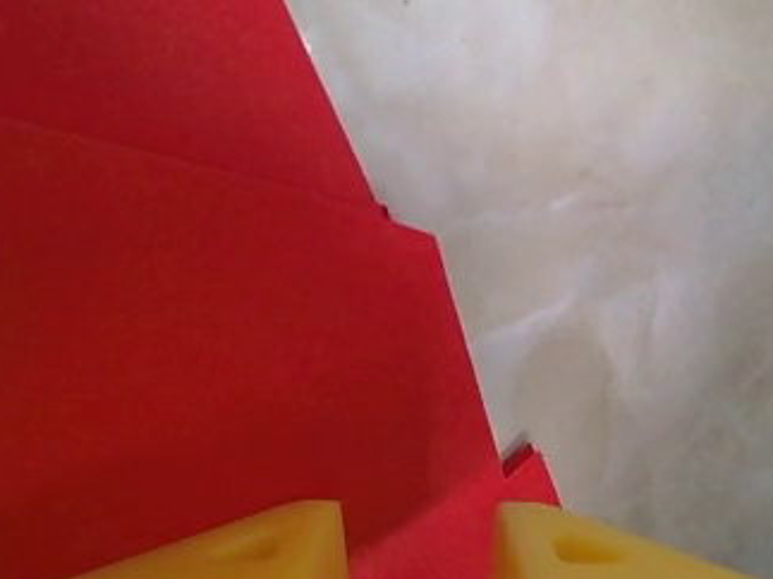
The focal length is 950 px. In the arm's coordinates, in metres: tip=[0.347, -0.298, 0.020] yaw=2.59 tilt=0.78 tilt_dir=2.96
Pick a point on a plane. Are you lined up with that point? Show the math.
Plane: at (17, 290)
Going straight down, the gripper lands at: (386, 523)
Offset right in the image ≈ -0.035 m
Offset up in the image ≈ 0.032 m
Image right, in the arm's axes = (cos(yaw), sin(yaw)) = (cos(2.59), sin(2.59)) = (-0.852, 0.524)
Image up, in the arm's axes = (-sin(yaw), cos(yaw)) = (-0.524, -0.852)
Move = offset right · image right + offset up · image up = -0.035 · (-0.852, 0.524) + 0.032 · (-0.524, -0.852) = (0.013, -0.046) m
Target = tip + move = (0.347, -0.298) + (0.013, -0.046) = (0.360, -0.344) m
Length of the move = √(0.013² + (-0.046)²) = 0.048 m
Lined up (within 0.02 m)? 0.048 ≥ 0.02, so no
